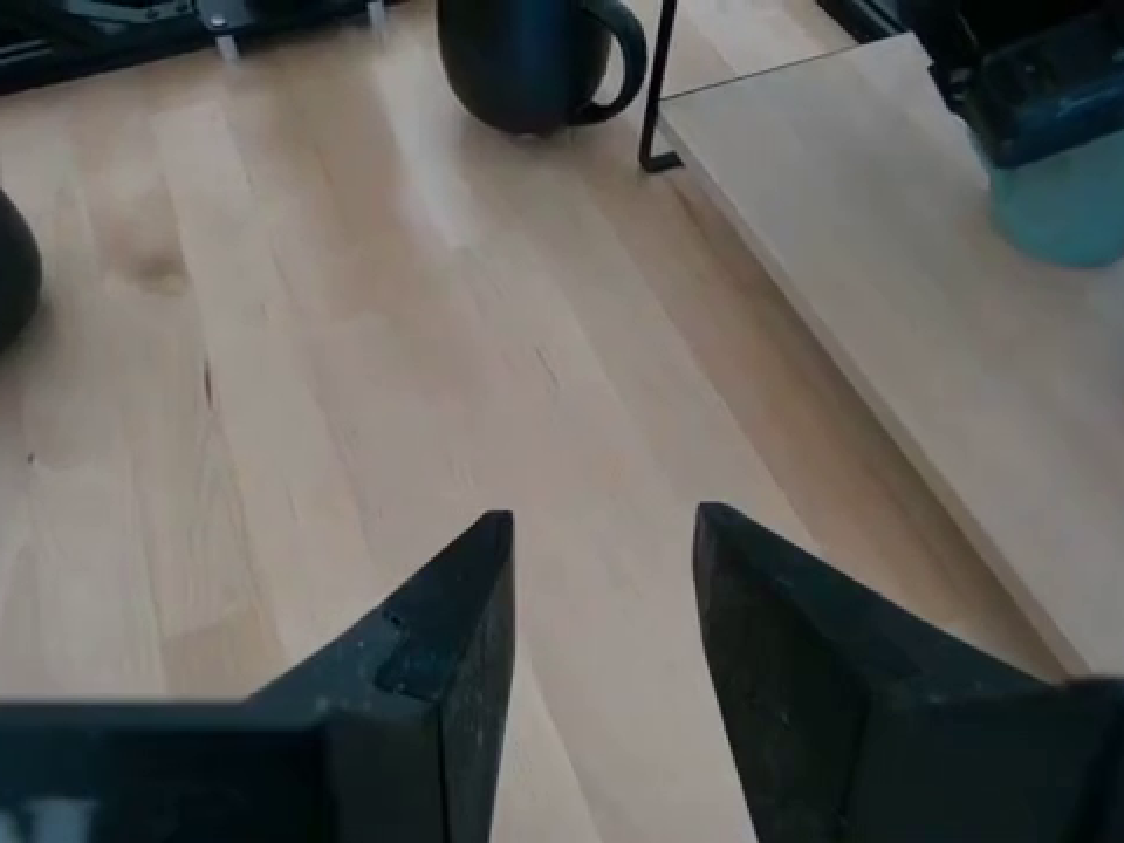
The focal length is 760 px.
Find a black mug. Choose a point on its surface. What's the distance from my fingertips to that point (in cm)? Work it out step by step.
Where the fingertips would meet: at (607, 553), depth ≈ 10.9 cm
Black mug: at (523, 48), depth ≈ 41.7 cm
Forward = object depth - fingertip depth = 41.7 - 10.9 = 30.8 cm
Right of the fingertips ≈ -1.6 cm
Down from the fingertips ≈ -22.5 cm
Total distance = sqrt(forward^2 + right^2 + down^2) = sqrt(30.8^2 + (-1.6)^2 + (-22.5)^2) = 38.2 cm
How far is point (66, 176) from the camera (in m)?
0.465
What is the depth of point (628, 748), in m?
0.300
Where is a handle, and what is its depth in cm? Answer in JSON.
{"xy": [607, 113], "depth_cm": 45.7}
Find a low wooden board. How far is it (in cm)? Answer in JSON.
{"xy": [1111, 495], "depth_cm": 31.2}
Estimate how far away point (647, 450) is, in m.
0.369
